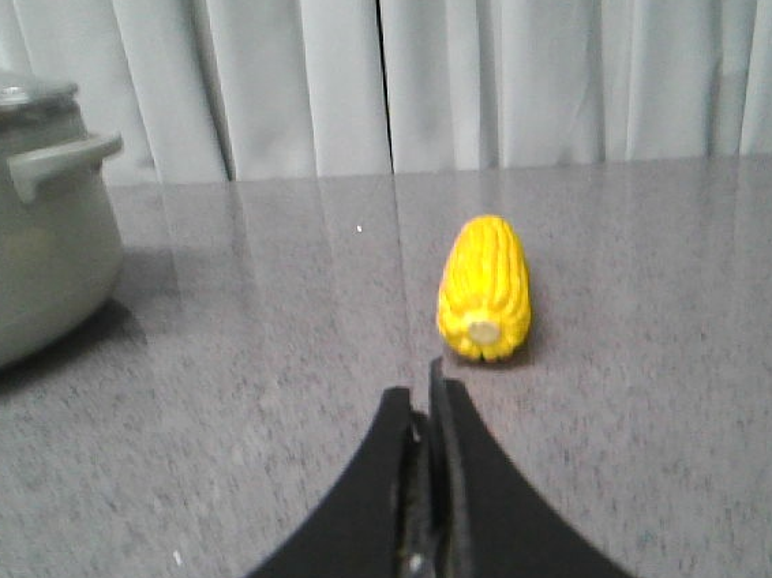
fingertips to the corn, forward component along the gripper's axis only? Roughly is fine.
About 21 centimetres.

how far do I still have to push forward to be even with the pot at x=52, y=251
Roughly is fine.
Roughly 26 centimetres.

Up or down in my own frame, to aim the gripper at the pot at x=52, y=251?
It's down.

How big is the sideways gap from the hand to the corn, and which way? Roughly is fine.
Close to 3 centimetres right.

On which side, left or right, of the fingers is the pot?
Left!

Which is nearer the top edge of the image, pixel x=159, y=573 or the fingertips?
The fingertips are closer to the top edge than pixel x=159, y=573.

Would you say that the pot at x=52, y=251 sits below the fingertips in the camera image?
No.

